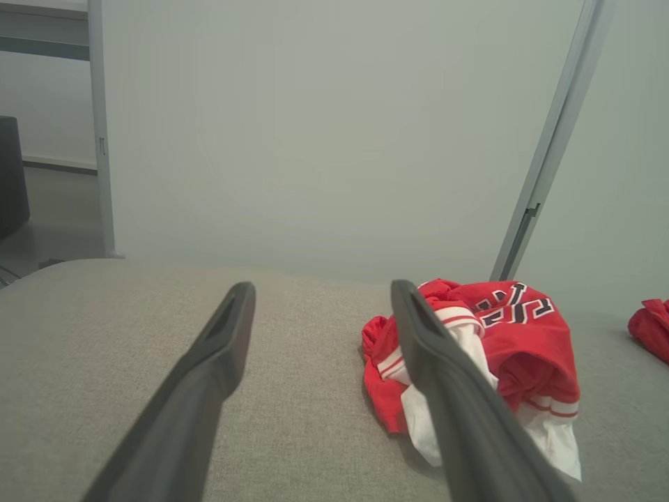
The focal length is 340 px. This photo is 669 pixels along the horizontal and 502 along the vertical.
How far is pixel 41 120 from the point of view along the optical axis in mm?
2257

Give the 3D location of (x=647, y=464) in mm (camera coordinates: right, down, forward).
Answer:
(270, 184, 278)

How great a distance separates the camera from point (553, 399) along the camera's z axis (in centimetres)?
25.5

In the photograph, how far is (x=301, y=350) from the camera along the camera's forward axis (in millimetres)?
348

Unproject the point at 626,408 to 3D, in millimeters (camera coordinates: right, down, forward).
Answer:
(303, 163, 341)

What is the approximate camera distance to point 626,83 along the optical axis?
2.450ft

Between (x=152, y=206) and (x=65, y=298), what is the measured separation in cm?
43.5

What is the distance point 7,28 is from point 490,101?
3.453ft

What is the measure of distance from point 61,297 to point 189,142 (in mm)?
450

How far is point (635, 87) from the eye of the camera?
29.55 inches

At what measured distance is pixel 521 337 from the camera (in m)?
0.251

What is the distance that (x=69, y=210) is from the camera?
5.741 ft

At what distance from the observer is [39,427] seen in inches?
8.96

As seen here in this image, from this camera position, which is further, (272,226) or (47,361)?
(272,226)

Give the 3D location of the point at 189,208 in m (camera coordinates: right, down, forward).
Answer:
(-0.334, -0.097, 0.785)

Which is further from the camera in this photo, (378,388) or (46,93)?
(46,93)

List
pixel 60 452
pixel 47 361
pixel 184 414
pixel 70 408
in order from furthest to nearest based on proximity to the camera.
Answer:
pixel 47 361 > pixel 70 408 > pixel 60 452 > pixel 184 414

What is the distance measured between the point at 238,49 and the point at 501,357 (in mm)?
715

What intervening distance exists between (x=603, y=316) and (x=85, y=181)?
2824 millimetres

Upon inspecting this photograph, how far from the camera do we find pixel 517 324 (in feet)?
0.898

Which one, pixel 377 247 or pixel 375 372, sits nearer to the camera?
pixel 375 372

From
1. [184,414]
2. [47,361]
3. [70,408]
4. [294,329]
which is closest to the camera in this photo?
[184,414]

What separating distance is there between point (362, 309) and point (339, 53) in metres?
0.530
